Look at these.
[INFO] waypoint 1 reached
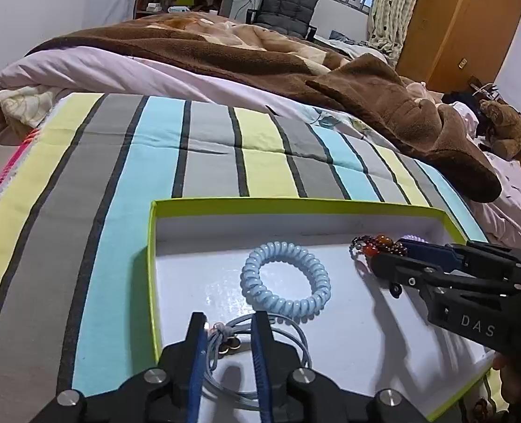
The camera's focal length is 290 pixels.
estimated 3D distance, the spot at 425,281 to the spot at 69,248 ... 21.7cm.
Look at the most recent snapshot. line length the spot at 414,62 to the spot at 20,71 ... 238.3cm.
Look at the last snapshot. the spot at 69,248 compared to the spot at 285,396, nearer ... The spot at 285,396.
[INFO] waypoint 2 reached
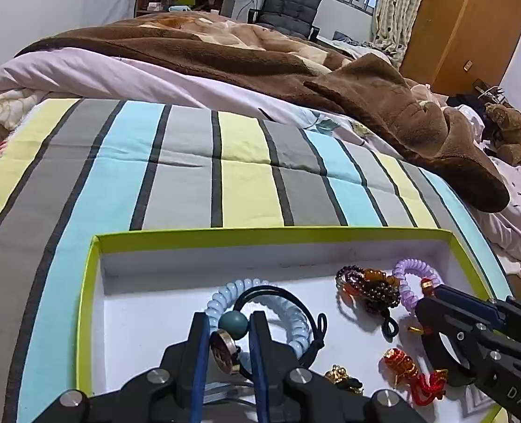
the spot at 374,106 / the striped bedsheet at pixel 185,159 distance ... 53.1cm.
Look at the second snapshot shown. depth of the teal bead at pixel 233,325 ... 11.9cm.
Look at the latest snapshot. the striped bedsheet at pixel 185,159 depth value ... 22.7cm.
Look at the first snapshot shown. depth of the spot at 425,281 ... 15.1cm.
